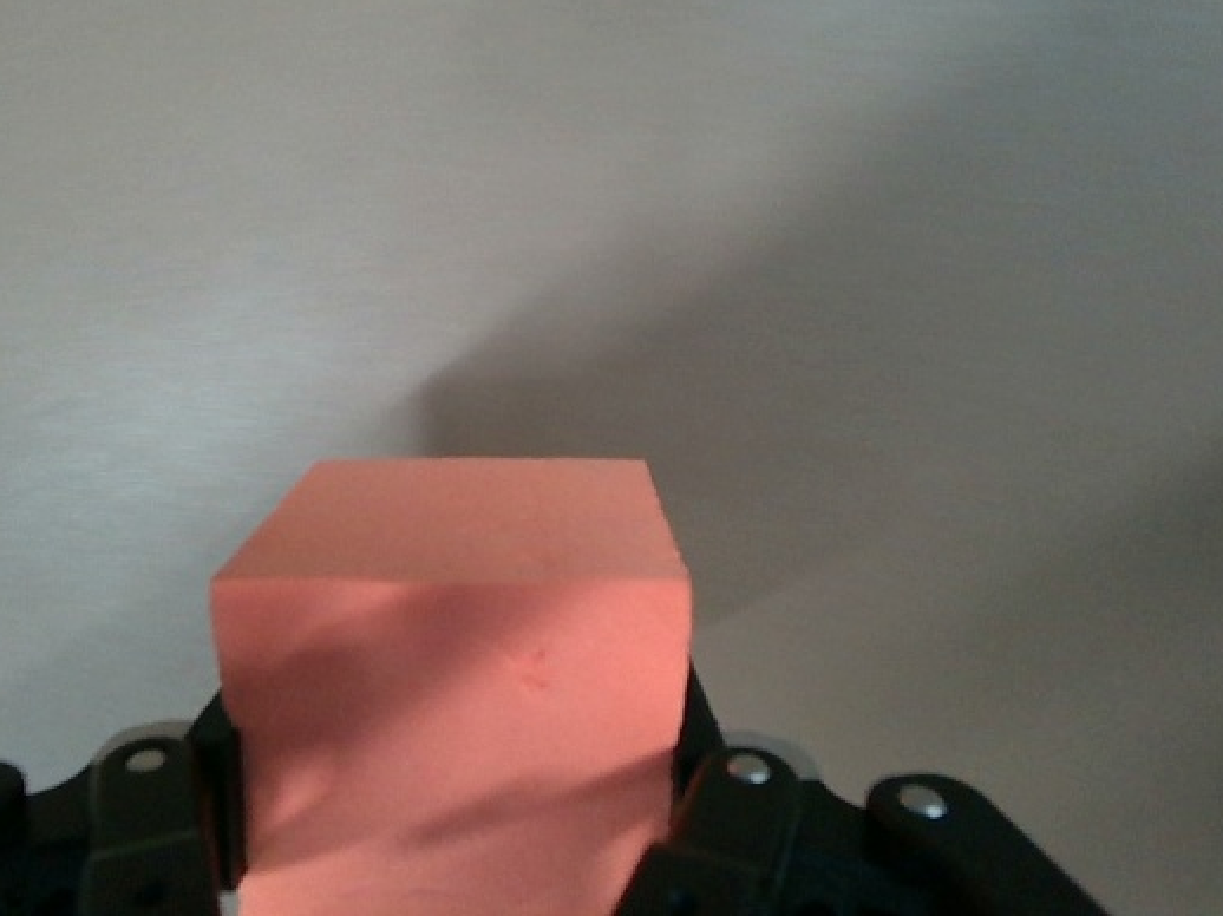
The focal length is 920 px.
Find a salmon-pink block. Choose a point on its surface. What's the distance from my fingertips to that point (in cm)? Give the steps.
Where the fingertips would meet: at (471, 705), depth ≈ 16.4 cm
Salmon-pink block: at (456, 633), depth ≈ 12.0 cm
Ahead = object depth − fingertip depth = 12.0 − 16.4 = -4.4 cm
Right of the fingertips ≈ 0.1 cm
Down from the fingertips ≈ -2.6 cm
Straight-line distance = √(ahead² + right² + down²) = √((-4.4)² + 0.1² + (-2.6)²) = 5.1 cm
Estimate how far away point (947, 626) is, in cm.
21.0
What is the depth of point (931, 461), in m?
0.20
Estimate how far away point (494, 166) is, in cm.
19.6
